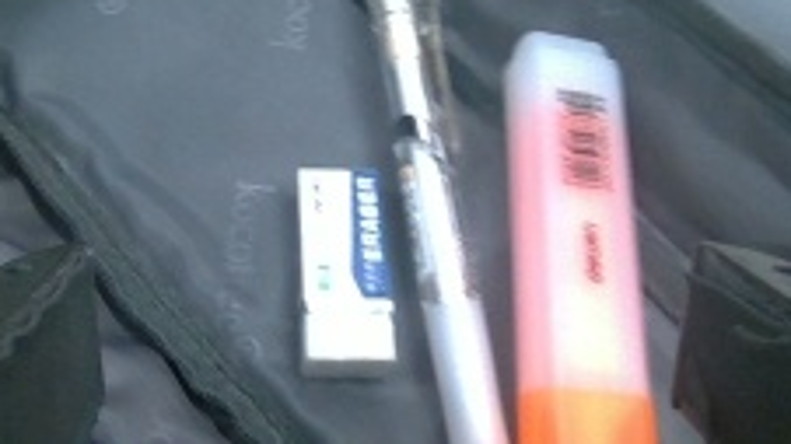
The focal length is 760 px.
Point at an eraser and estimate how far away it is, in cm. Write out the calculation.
Pixel: (344, 274)
Opposite edges: (302, 271), (386, 268)
Apparent span = sqrt((386 - 302)**2 + (271 - 268)**2) = 84 px
Physical span ~ 1.7 cm
Depth = focal length * physical span / apparent span = 760 * 1.7 / 84 = 15.4 cm
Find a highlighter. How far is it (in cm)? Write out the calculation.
Pixel: (582, 330)
Opposite edges: (515, 337), (645, 329)
Apparent span = sqrt((645 - 515)**2 + (337 - 329)**2) = 130 px
Physical span ~ 2.4 cm
Depth = focal length * physical span / apparent span = 760 * 2.4 / 130 = 14.0 cm
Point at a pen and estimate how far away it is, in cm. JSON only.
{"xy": [439, 232], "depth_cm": 15.9}
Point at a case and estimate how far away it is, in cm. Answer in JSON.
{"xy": [106, 47], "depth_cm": 17.9}
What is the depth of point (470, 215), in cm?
17.2
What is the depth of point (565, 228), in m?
0.153
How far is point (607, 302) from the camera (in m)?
0.146
